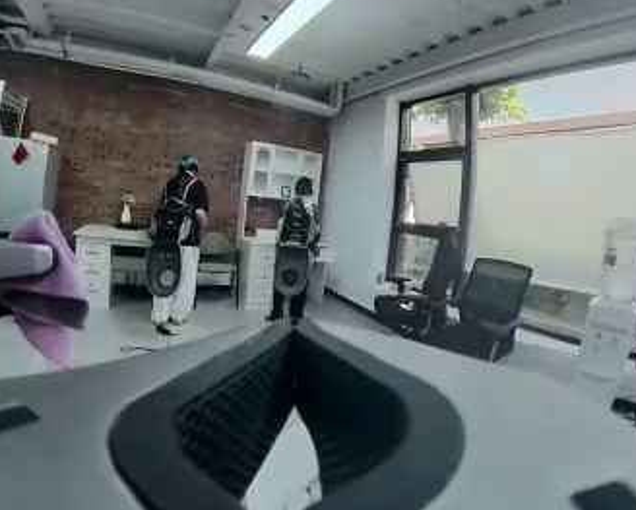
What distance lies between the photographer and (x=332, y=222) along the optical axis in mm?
4005

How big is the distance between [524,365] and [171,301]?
9.677 ft

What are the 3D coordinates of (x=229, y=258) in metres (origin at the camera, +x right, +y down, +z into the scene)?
(-1.057, 0.069, 3.472)

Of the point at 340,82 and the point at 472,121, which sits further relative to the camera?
the point at 340,82

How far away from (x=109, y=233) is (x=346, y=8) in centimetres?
304.4

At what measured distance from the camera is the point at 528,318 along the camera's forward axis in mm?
2291

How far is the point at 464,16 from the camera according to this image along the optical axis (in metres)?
1.73

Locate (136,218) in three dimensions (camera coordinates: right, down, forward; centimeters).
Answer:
(-205.2, -33.8, 295.7)

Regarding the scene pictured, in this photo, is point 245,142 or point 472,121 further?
point 245,142

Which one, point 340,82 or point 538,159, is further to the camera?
point 340,82

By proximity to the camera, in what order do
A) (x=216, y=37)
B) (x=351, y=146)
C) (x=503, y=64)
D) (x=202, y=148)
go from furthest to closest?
(x=351, y=146), (x=202, y=148), (x=216, y=37), (x=503, y=64)

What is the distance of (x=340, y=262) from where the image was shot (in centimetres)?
387.8

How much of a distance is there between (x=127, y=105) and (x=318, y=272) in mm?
3049

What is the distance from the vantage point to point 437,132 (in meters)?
2.93

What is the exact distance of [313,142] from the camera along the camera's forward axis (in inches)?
154.12

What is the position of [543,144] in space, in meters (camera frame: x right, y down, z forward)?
(1.932, -0.815, 2.027)

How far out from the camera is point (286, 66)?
3.06 meters

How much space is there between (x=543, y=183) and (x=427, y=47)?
1.68 m

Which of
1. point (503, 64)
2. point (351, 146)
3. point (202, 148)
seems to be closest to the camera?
point (503, 64)

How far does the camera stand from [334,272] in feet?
12.99

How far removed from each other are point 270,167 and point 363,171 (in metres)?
1.15

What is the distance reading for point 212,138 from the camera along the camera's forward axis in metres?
3.19

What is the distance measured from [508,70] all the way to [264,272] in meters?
3.16
